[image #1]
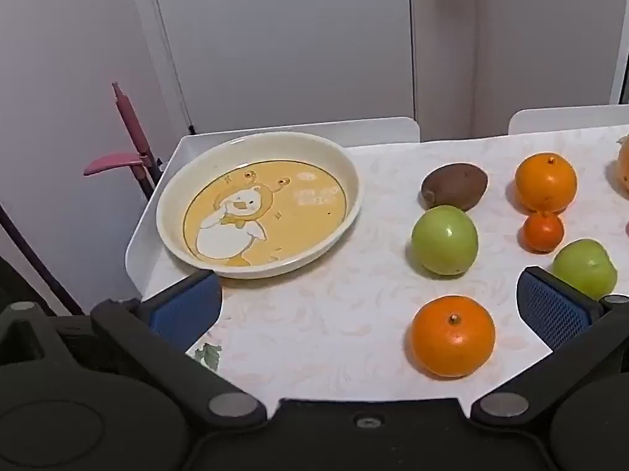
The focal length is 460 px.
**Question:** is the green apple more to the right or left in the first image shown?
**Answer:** Right.

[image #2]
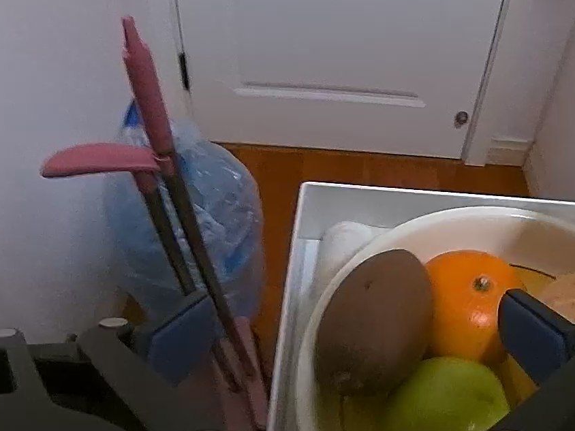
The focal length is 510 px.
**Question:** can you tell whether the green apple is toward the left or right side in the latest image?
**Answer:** Right.

